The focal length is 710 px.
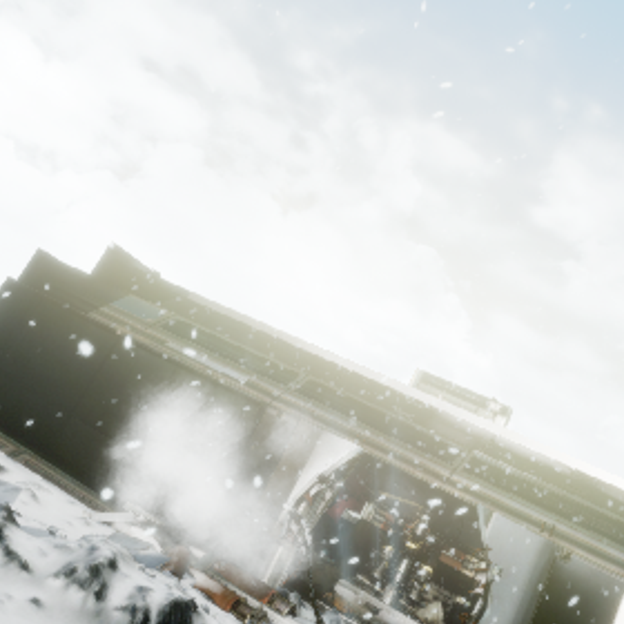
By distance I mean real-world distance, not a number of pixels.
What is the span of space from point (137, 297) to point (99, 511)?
17.7 feet

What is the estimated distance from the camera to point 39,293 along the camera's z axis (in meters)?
16.2

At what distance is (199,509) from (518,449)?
20.3 ft

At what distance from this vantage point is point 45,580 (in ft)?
28.5

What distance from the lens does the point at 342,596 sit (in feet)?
58.2

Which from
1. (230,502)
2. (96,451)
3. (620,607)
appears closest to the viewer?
(620,607)

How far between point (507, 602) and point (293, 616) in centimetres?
326

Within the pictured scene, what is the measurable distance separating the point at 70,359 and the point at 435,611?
35.2 feet

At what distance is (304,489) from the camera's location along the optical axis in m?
12.0

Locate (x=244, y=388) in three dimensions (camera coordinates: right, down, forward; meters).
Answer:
(-1.21, 1.47, 13.94)

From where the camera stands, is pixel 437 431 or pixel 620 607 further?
pixel 437 431

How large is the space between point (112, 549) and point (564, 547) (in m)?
6.58

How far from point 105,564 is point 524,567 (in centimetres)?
585

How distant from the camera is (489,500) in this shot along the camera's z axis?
460 inches

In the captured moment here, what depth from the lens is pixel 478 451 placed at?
1276cm

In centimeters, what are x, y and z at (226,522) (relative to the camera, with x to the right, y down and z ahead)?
(-141, 369, 1297)

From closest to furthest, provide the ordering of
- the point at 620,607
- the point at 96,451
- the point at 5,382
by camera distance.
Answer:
the point at 620,607, the point at 96,451, the point at 5,382

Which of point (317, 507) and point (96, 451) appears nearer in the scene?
point (317, 507)

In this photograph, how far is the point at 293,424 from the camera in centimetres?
1316

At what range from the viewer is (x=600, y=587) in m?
10.4

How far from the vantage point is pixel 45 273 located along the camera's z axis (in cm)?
1741

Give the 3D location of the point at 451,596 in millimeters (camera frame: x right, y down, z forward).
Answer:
(3744, 7415, 18803)
